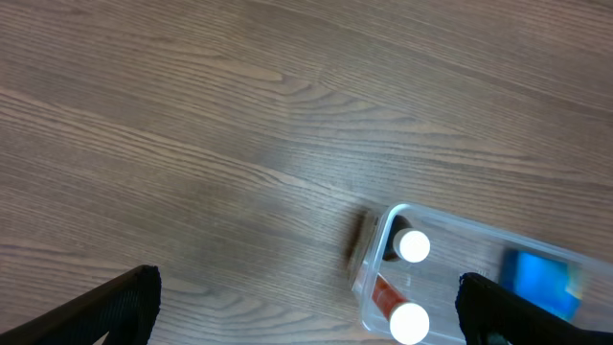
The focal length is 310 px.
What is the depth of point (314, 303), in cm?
39.2
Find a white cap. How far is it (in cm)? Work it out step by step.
Position in the image: (409, 320)
Endpoints: (390, 323), (428, 323)
Size in the image = 428 - 390 = 38 px
Physical size: about 3.3 cm
Distance = focal length * physical size / size in the image = 310 * 3.3 / 38 = 26.9 cm
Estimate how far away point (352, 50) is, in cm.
41.9
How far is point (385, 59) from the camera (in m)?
0.423
